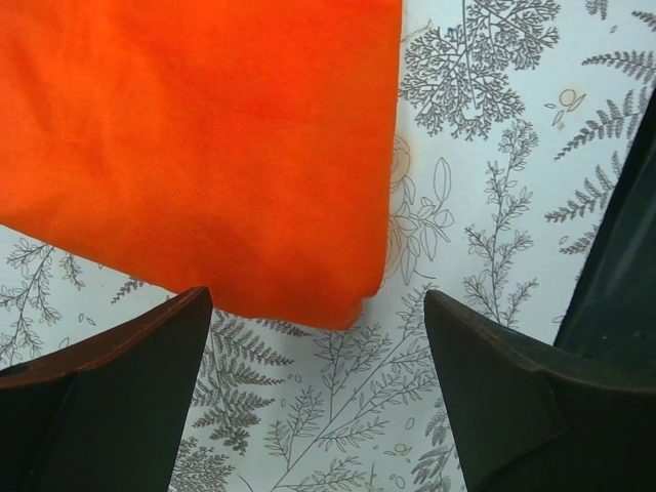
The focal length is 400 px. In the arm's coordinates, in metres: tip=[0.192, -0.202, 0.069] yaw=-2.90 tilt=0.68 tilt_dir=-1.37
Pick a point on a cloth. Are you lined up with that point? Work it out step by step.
Cloth: pixel (201, 142)
Where the gripper would land, going straight down: (314, 271)
Error right in the image ≈ -0.049 m
Error up in the image ≈ 0.057 m
Image right, in the arm's axes = (cos(yaw), sin(yaw)) = (cos(-2.90), sin(-2.90)) = (-0.971, -0.239)
Image up, in the arm's axes = (-sin(yaw), cos(yaw)) = (0.239, -0.971)
Move = error right × image right + error up × image up = -0.049 × (-0.971, -0.239) + 0.057 × (0.239, -0.971) = (0.061, -0.044) m
Target = tip + move = (0.192, -0.202) + (0.061, -0.044) = (0.253, -0.246) m
Distance to move = √(0.061² + (-0.044)²) = 0.075 m
Lined up (within 0.02 m)? 0.075 ≥ 0.02, so no
